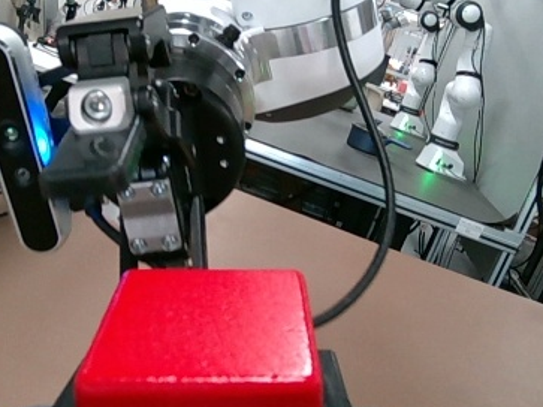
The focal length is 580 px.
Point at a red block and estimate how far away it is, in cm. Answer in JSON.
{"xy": [201, 377], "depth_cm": 11.4}
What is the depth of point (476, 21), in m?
2.434
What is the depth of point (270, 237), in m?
1.131
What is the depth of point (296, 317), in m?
0.133
